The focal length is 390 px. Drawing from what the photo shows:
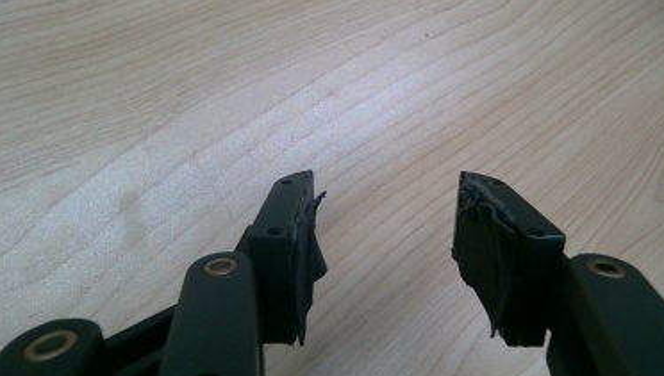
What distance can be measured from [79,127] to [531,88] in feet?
0.579

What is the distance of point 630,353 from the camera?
5.0cm

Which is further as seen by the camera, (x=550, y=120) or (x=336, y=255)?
(x=550, y=120)

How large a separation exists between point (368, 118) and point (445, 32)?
0.057 metres

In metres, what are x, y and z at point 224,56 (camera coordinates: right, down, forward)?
(-0.037, -0.046, 0.137)

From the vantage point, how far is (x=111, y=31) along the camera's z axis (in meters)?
0.129

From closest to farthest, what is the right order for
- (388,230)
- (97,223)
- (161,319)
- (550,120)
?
(161,319)
(97,223)
(388,230)
(550,120)

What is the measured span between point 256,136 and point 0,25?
8.0 cm

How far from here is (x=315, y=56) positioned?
147mm

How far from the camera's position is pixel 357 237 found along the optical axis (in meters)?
0.135

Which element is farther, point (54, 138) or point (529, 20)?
point (529, 20)

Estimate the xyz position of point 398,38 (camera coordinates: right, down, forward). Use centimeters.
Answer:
(2.8, -6.1, 15.9)

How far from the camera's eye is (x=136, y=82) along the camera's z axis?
0.127 metres

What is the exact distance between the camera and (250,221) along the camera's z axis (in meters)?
0.127

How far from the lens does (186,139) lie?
127mm

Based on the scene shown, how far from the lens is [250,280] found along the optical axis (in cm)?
6.9

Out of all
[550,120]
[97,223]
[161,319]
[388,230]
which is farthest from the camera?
[550,120]

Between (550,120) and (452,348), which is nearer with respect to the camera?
(452,348)

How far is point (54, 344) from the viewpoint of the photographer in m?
0.057

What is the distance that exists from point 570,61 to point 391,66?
9.7 cm

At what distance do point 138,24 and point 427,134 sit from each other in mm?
109

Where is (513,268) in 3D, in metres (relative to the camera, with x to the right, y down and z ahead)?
(0.036, 0.016, 0.074)

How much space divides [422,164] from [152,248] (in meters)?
0.097
